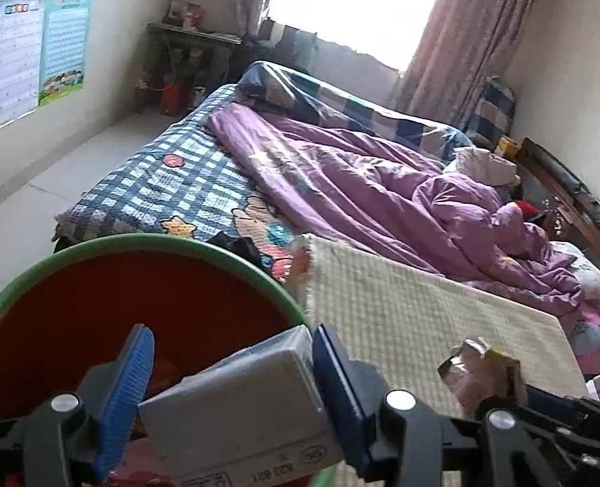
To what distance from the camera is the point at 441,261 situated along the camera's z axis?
1160 mm

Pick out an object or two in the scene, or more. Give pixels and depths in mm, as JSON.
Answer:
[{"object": "green-rimmed red bin", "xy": [50, 327], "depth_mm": 217}, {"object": "grey-and-white drink carton", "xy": [242, 424], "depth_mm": 89}, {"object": "table", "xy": [412, 343], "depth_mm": 369}]

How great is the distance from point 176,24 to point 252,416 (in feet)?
9.78

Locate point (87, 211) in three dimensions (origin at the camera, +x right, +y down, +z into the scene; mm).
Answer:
(-513, -80, 772)

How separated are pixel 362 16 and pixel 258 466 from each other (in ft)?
9.75

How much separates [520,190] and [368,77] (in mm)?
1448

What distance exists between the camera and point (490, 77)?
95.20 inches

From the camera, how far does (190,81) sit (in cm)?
252.1

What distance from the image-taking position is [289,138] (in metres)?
1.53

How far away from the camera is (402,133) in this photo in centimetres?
185.5

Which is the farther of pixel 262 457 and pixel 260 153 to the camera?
pixel 260 153

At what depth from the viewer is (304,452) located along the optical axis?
8.8 centimetres

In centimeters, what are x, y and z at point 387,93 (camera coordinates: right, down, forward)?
(74.7, -119.5, 270.8)

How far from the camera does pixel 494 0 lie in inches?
81.31

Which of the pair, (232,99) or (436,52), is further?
(436,52)

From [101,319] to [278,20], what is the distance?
2812 millimetres

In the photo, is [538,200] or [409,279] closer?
[409,279]

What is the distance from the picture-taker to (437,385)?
33.3 centimetres
